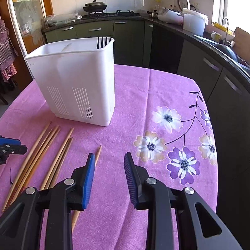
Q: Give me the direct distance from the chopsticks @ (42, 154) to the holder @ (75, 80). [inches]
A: 6.1 inches
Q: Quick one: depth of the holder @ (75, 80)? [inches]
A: 6.6 inches
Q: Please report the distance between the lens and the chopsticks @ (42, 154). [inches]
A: 8.1 inches
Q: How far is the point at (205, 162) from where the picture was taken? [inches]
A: 8.3 inches
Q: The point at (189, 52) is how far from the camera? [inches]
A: 26.8 inches
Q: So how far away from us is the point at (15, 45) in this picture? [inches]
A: 26.6 inches
